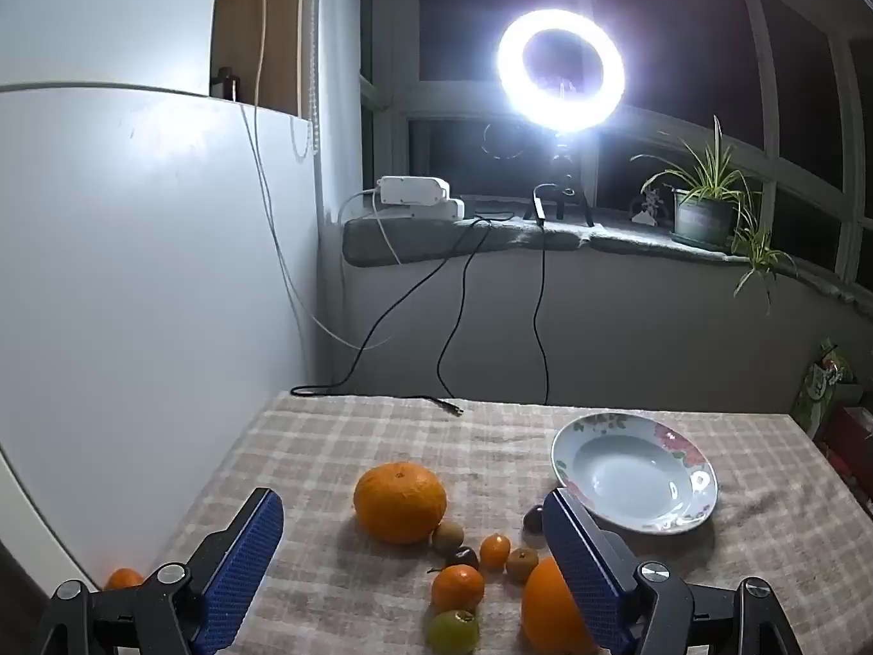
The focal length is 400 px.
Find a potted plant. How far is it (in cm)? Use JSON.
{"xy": [707, 204], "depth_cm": 56.6}
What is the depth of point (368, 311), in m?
0.73
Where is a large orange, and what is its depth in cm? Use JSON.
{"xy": [397, 499], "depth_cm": 29.1}
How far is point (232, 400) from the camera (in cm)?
43.2
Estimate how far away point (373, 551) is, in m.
0.30
